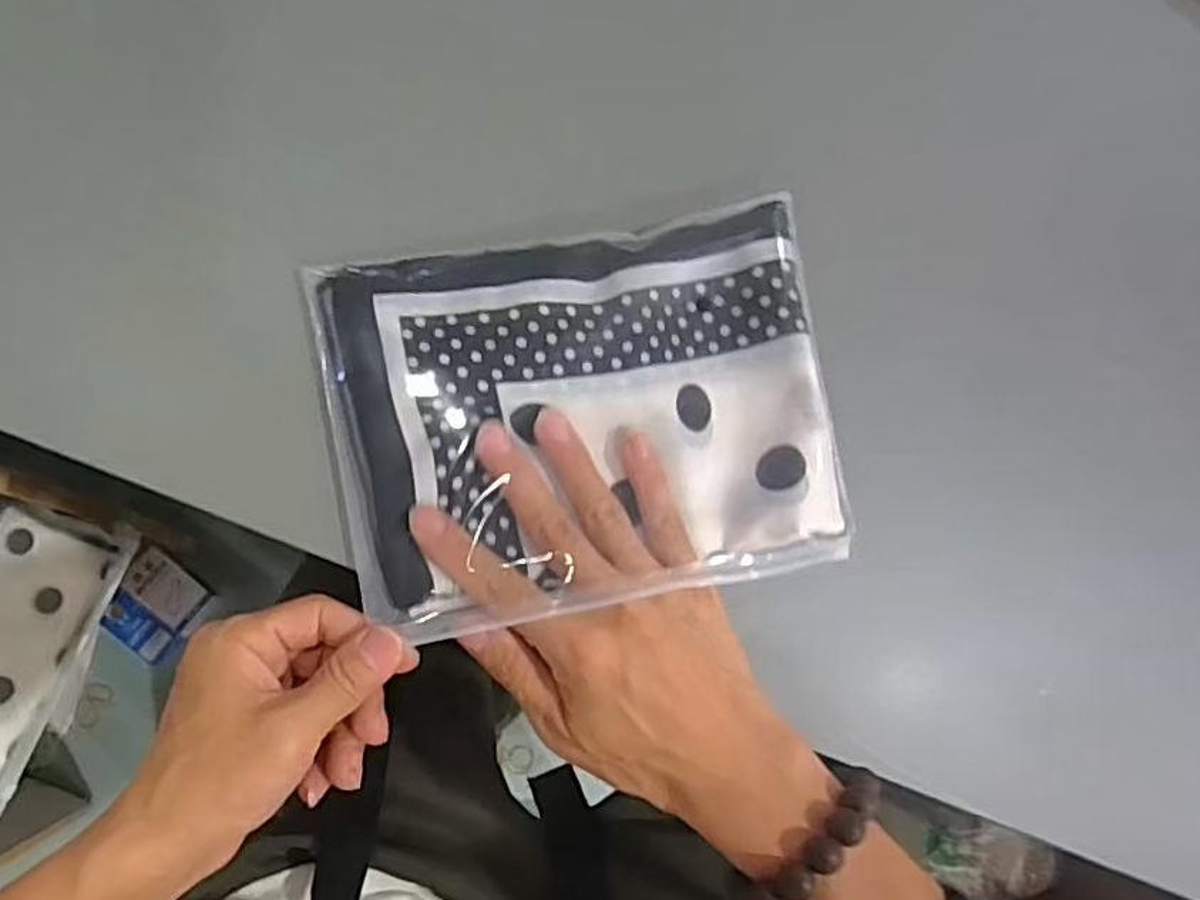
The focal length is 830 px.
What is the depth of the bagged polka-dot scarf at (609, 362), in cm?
36.8
